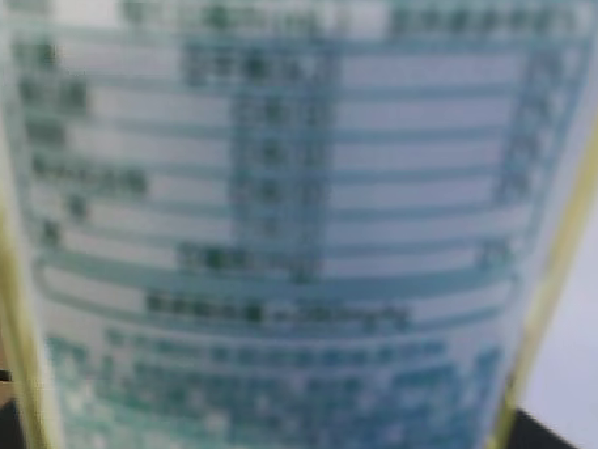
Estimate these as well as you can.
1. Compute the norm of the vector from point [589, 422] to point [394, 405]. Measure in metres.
0.316 meters
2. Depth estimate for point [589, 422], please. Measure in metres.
0.329 meters
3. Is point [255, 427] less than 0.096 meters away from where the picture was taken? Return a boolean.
true
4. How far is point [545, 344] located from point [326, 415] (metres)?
0.326 meters
